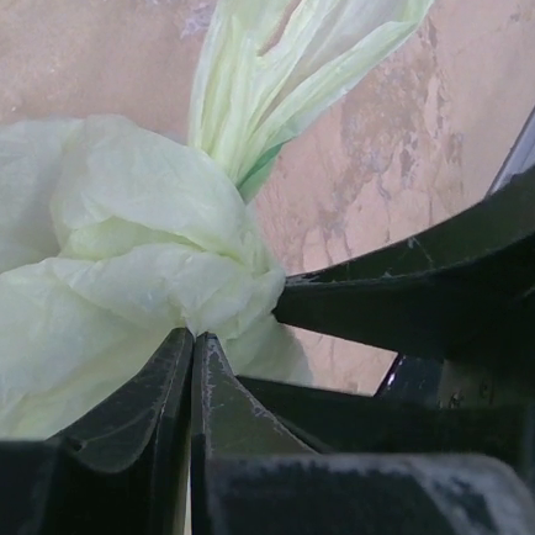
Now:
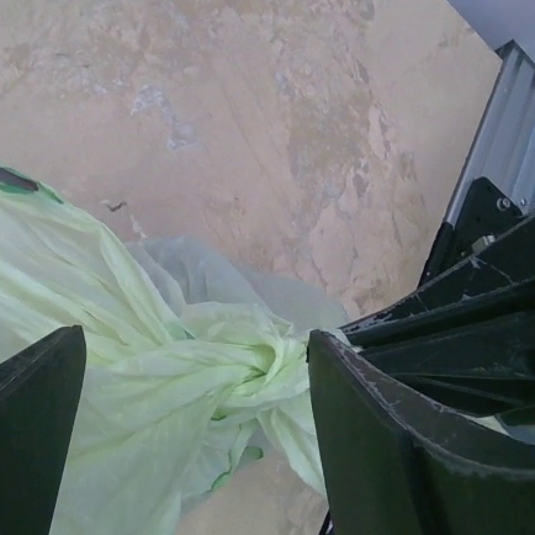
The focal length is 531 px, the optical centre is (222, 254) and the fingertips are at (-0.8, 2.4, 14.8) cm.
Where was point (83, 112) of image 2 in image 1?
[126, 24]
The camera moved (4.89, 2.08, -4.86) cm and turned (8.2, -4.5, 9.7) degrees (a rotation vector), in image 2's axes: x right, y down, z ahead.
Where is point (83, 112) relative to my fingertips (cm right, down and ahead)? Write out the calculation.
Same point in image 1: (126, 24)
Lens distortion: small
With the camera's turn undone = (126, 24) rotated by (-8.2, 4.5, -9.7) degrees = (143, 126)
Disparity in x = 143 - 83 = 60 px
Pixels from centre = 143 - 222 = -79 px
Depth = (focal length · move right - pixels from centre · move ahead) / disparity = (531 · 4.89 - (-79) · (-4.86)) / 60 = (2596.59 - 383.94) / 60 = 2212.65 / 60 = 36.9 cm
Right of the camera = (x - centre x) · depth / focal length = (83 - 222) · 36.9 / 531 = -9.7 cm
Down from the camera = (y - centre y) · depth / focal length = (112 - 254) · 36.9 / 531 = -9.9 cm
Offset = (right, down, depth) - fingertips = (-9.7, -9.9, 36.9) - (-0.8, 2.4, 14.8) = (-8.9, -12.3, 22.1) cm
Between the fingers? no
